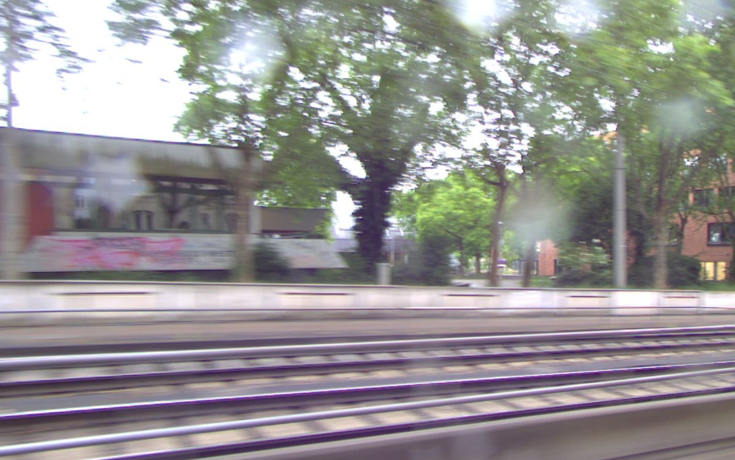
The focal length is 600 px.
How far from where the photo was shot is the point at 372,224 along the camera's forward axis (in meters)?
33.1

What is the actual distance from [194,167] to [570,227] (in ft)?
74.9

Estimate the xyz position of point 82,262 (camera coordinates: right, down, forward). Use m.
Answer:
(-9.93, 1.16, 21.99)

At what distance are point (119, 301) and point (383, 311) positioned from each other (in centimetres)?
506

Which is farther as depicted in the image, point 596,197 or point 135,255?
point 596,197

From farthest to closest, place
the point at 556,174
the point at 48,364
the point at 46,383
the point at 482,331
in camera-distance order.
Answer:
the point at 556,174
the point at 482,331
the point at 48,364
the point at 46,383

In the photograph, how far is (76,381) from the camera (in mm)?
8471

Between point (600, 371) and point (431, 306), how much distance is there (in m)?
5.79

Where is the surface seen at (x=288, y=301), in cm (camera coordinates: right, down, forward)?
(-172, 152, 1328)

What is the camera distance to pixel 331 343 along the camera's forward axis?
11.1 metres

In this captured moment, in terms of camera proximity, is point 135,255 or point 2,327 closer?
point 2,327

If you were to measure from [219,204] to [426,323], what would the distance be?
1482 centimetres

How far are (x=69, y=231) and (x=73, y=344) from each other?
49.5 feet

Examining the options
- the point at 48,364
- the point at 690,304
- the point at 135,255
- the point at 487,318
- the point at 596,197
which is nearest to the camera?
the point at 48,364

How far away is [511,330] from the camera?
12.9m

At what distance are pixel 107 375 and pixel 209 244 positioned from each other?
51.4 feet

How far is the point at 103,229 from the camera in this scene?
24.2 m

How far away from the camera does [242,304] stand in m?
12.9

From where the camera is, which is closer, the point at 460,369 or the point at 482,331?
the point at 460,369

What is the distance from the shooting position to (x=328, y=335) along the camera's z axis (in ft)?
37.8

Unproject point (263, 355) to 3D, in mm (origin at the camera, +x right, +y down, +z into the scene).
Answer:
(-1718, 1996, 10000)

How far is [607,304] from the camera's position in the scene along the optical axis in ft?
49.0

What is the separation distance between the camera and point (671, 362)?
1075 cm
